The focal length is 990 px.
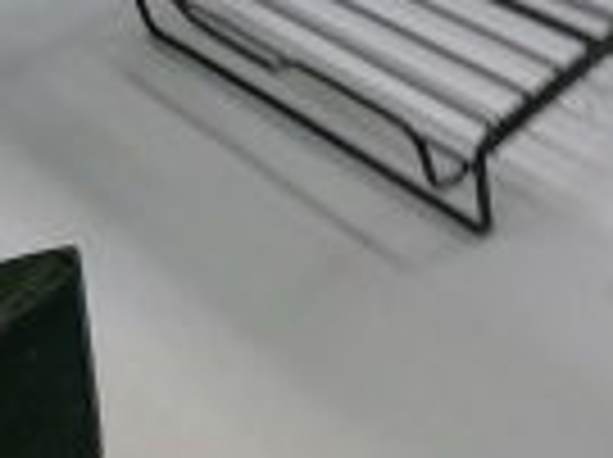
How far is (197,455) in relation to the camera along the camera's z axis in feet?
0.947

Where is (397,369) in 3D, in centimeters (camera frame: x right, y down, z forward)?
(2.8, 4.2, 29.5)

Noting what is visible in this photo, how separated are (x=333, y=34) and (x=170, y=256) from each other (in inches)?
5.13

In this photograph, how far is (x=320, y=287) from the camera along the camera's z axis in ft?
1.061

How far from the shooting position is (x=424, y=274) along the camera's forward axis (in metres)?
0.319

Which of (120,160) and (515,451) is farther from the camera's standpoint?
(120,160)

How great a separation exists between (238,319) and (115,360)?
0.129 ft

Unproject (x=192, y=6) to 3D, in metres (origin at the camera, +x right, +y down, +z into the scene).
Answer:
(-0.049, -0.099, 0.451)

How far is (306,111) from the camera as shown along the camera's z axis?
387mm

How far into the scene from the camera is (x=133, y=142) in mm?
393

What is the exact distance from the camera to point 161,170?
0.378 m

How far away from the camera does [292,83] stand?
1.315 ft

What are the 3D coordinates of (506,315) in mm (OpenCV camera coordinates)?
(62, 27, 301)

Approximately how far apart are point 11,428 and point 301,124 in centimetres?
30.8

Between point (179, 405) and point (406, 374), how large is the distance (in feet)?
0.223

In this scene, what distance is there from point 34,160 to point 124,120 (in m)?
0.037

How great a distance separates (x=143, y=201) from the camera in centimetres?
36.8

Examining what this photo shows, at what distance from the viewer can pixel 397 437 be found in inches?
10.97

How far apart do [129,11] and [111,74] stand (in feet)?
0.151
